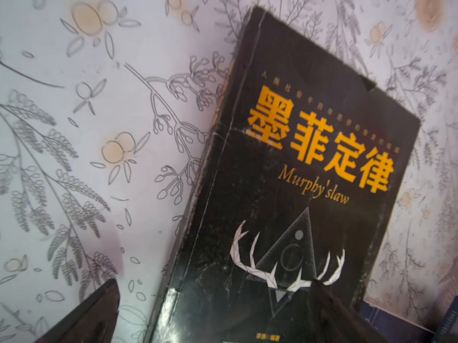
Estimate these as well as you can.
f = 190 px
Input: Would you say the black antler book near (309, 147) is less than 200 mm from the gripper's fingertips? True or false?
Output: True
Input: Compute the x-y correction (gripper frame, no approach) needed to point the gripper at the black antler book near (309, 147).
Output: Right by 60 mm / up by 52 mm
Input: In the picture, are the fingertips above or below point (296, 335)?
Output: Above
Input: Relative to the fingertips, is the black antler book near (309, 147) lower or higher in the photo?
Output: Higher
